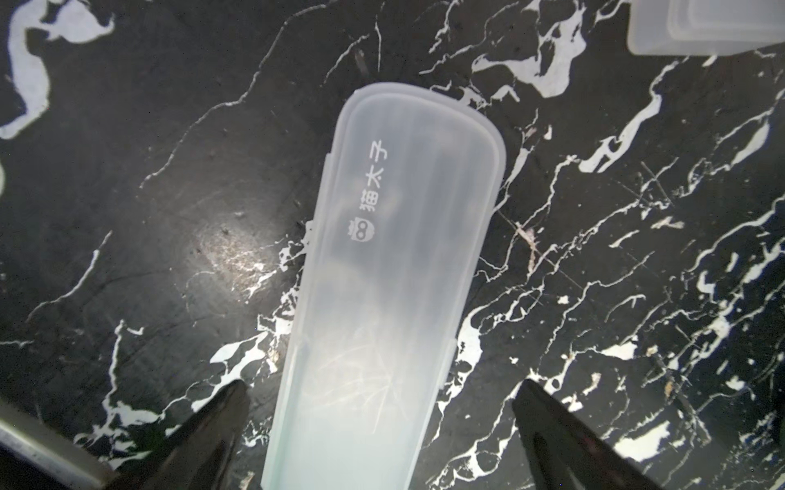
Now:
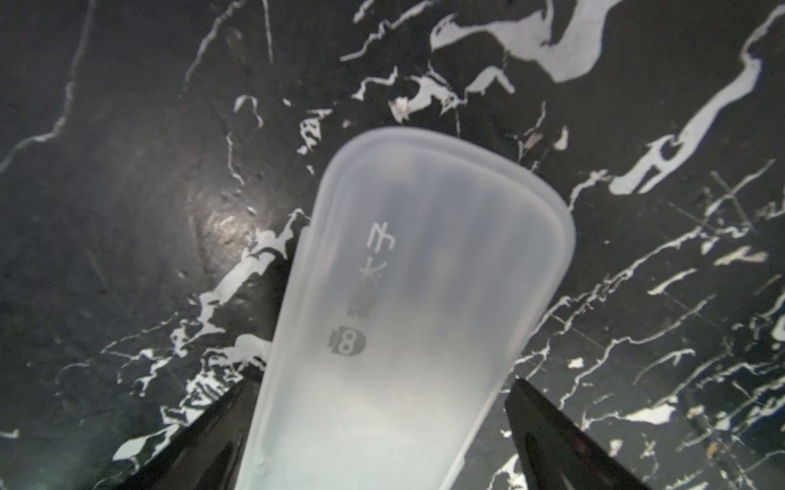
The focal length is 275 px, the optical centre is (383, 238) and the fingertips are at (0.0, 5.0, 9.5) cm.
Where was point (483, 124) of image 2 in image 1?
[501, 119]
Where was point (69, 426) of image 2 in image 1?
[185, 326]
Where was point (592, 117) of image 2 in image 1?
[565, 120]
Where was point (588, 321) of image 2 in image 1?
[570, 265]
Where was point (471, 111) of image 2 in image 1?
[494, 110]
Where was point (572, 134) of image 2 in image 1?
[554, 130]
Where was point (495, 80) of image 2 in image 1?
[508, 93]
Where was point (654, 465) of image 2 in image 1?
[626, 400]
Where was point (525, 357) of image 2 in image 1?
[527, 291]
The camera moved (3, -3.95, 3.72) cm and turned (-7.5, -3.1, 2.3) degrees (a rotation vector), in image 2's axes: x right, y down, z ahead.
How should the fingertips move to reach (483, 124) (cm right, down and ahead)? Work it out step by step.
In image 1: (501, 119)
Lens distortion: small
Without the rotation = (501, 119) rotated by (7.5, 3.1, -2.3) degrees = (522, 64)
Disparity in y = 64 - 124 = -60 px
Pixels from centre = 64 - 238 = -174 px
Depth = (focal length · move down - pixels from centre · move ahead) / disparity = (275 · (-3.95) - (-174) · 3.72) / (-60) = (-1086.25 - (-647.28)) / (-60) = -438.97 / (-60) = 7.3 cm
Right of the camera ≈ 2.7 cm
Down from the camera ≈ -2.9 cm
From the fingertips = (right, down, depth) - fingertips = (2.7, -2.9, 7.3) - (0.0, 5.0, 9.5) = (2.7, -7.9, -2.2) cm
Would closing now pinch that exact spot? no
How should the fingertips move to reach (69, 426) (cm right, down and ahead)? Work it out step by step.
In image 1: (185, 326)
Lens distortion: small
Without the rotation = (185, 326) rotated by (7.5, 3.1, -2.3) degrees = (215, 292)
Disparity in x = 215 - 69 = 146 px
Pixels from centre = 215 - 383 = -168 px
Depth = (focal length · move right - pixels from centre · move ahead) / disparity = (275 · 3 - (-168) · 3.72) / 146 = (825 - (-624.96)) / 146 = 1449.96 / 146 = 9.9 cm
Right of the camera ≈ -11.4 cm
Down from the camera ≈ 6.4 cm
From the fingertips = (right, down, depth) - fingertips = (-11.4, 6.4, 9.9) - (0.0, 5.0, 9.5) = (-11.4, 1.4, 0.4) cm
Would closing now pinch that exact spot? no
